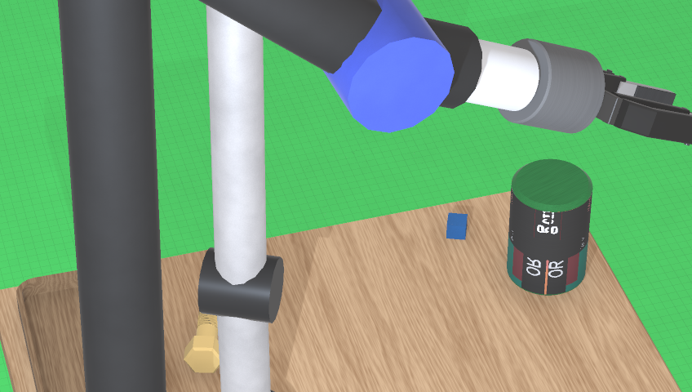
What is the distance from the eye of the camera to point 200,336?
2041mm

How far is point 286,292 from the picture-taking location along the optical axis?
2131 millimetres

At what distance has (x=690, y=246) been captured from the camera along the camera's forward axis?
10.811 feet

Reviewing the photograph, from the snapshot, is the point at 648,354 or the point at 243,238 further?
the point at 648,354

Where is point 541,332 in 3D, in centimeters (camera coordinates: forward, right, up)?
(208.9, 17.9, -12.5)

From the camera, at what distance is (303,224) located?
3335mm

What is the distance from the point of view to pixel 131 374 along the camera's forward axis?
1676 millimetres

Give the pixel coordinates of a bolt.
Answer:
(204, 346)

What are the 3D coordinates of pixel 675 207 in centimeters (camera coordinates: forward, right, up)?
(336.2, 48.4, -1.6)

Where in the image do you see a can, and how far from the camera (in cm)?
[548, 226], 206.8 cm

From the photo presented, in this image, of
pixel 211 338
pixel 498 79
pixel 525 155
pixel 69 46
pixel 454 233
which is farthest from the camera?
pixel 525 155

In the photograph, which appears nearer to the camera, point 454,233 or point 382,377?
point 382,377

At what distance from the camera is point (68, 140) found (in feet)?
5.138

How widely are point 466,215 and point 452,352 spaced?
17.4 centimetres

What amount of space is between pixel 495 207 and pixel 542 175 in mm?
143

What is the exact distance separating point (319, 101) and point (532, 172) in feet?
4.882

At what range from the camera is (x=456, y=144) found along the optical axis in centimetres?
347.6

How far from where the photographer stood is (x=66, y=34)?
149.7 centimetres

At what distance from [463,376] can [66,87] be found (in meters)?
0.636
